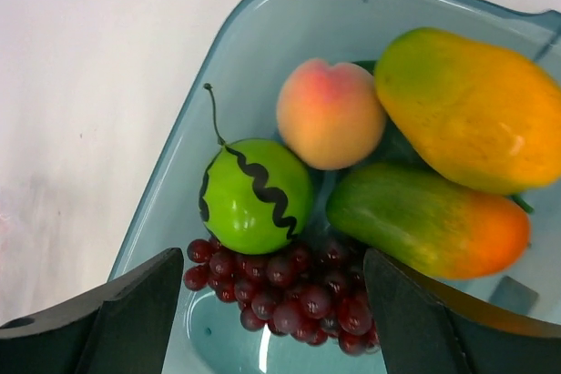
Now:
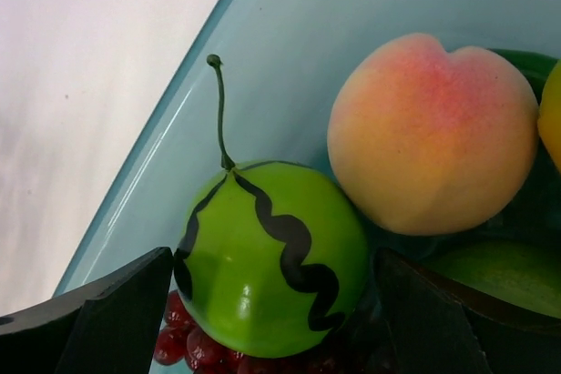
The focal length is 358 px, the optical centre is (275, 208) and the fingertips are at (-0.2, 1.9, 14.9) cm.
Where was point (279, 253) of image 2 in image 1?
[251, 182]
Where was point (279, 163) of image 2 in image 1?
[250, 136]
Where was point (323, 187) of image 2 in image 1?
[277, 148]
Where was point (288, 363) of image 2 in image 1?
[274, 255]
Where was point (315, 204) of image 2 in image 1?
[271, 156]
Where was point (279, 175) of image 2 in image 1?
[251, 141]
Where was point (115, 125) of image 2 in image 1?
[127, 149]
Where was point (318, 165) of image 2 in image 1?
[273, 138]
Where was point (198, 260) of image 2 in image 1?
[210, 196]
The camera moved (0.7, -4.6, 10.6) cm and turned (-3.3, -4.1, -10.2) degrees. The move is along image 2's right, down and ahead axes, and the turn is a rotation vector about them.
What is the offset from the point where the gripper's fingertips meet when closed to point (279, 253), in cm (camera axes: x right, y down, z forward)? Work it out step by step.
Match in image 1: (251, 182)
Lens distortion: small
With the camera's turn undone = (251, 182) rotated by (3.3, 4.1, 10.2) degrees = (283, 160)
Parallax in y = 160 - 253 = -93 px
Pixels from centre = 160 - 208 = -48 px
Depth = (focal length × move down - pixels from centre × move ahead) / parallax = (358 × (-4.6) - (-48) × 10.6) / (-93) = (-1646.8 - (-508.8)) / (-93) = -1138 / (-93) = 12.2 cm
Right of the camera = (x - centre x) × depth / focal length = (279 - 275) × 12.2 / 358 = 0.1 cm
Down from the camera = (y - centre y) × depth / focal length = (253 - 208) × 12.2 / 358 = 1.5 cm
From the fingertips = (right, down, depth) - fingertips = (0.1, 1.5, 12.2) - (-0.2, 1.9, 14.9) = (0.3, -0.4, -2.7) cm
Would closing now pinch that exact spot? no
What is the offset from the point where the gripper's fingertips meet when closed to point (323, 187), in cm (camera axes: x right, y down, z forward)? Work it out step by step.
Match in image 1: (277, 148)
Lens distortion: small
With the camera's turn undone = (277, 148) rotated by (3.3, 4.1, 10.2) degrees = (315, 130)
Parallax in y = 130 - 187 = -57 px
Pixels from centre = 130 - 208 = -78 px
Depth = (focal length × move down - pixels from centre × move ahead) / parallax = (358 × (-4.6) - (-78) × 10.6) / (-57) = (-1646.8 - (-826.8)) / (-57) = -820 / (-57) = 14.4 cm
Right of the camera = (x - centre x) × depth / focal length = (323 - 275) × 14.4 / 358 = 1.9 cm
Down from the camera = (y - centre y) × depth / focal length = (187 - 208) × 14.4 / 358 = -0.8 cm
From the fingertips = (right, down, depth) - fingertips = (1.9, -0.8, 14.4) - (-0.2, 1.9, 14.9) = (2.1, -2.7, -0.5) cm
Would closing now pinch that exact spot? no
